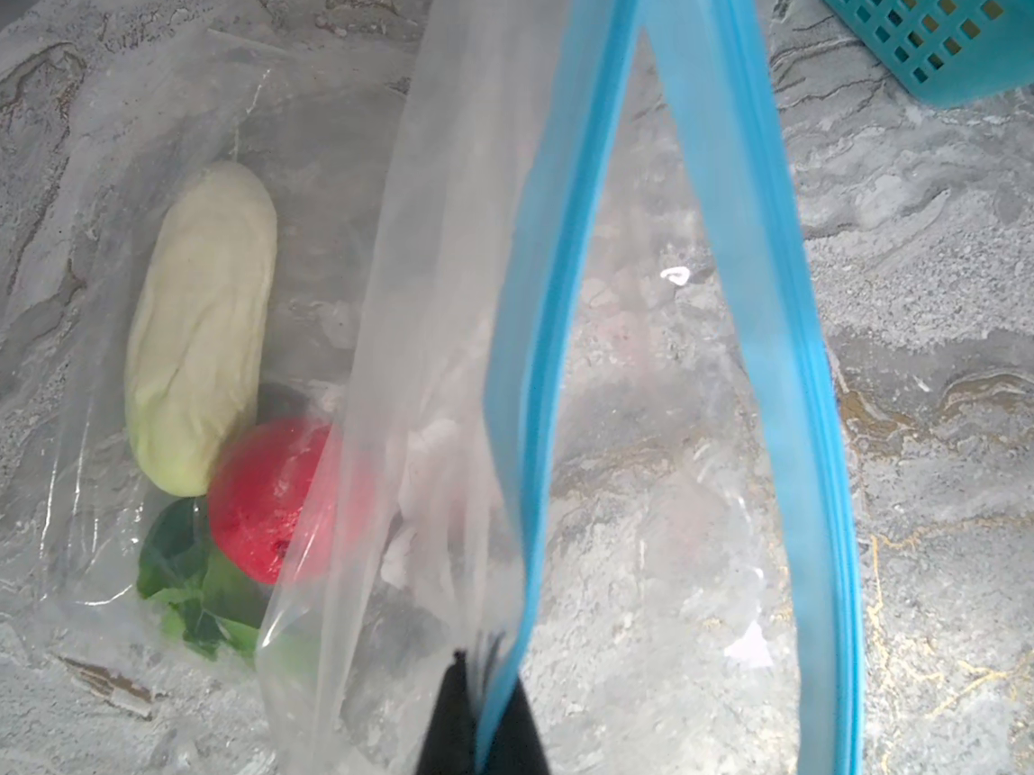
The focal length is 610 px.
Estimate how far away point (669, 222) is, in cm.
26.3
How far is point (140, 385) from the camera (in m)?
0.241
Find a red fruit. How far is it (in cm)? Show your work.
Position in the image: (261, 483)
Endpoints: (215, 475), (302, 506)
Apparent span = sqrt((302 - 215)**2 + (506 - 475)**2) = 92 px
True span ~ 3.9 cm
Depth = focal length * true span / apparent span = 610 * 3.9 / 92 = 25.9 cm
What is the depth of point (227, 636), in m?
0.268
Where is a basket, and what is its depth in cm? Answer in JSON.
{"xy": [946, 3], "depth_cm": 19.6}
